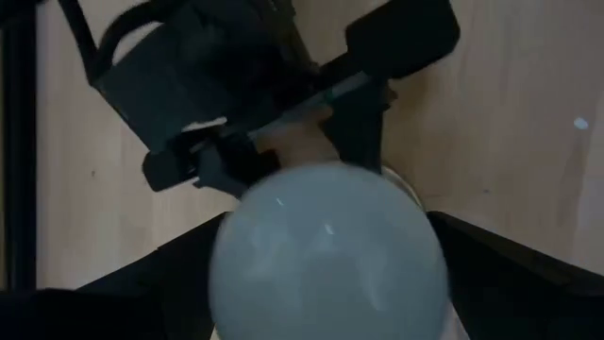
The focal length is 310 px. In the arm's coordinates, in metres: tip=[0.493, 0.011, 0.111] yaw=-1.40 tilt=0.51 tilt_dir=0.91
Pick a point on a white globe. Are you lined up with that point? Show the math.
White globe: at (327, 272)
Going straight down, the gripper lands at: (377, 200)
Gap right in the picture ≈ 0.009 m (as if seen from straight overhead; perspective puts the point's pixel left of the landing spot)
Gap up in the picture ≈ -0.005 m
Picture right, in the arm's axes = (cos(yaw), sin(yaw)) = (cos(-1.40), sin(-1.40)) = (0.170, -0.985)
Picture up, in the arm's axes = (-sin(yaw), cos(yaw)) = (0.985, 0.170)
Move = gap right × picture right + gap up × picture up = 0.009 × (0.170, -0.985) + (-0.005) × (0.985, 0.170) = (-0.003, -0.010) m
New position = tip + move = (0.493, 0.011) + (-0.003, -0.010) = (0.490, 0.001) m
Length of the move = √((-0.003)² + (-0.010)²) = 0.010 m
Lined up (within 0.02 m)? 0.010 < 0.02, so yes
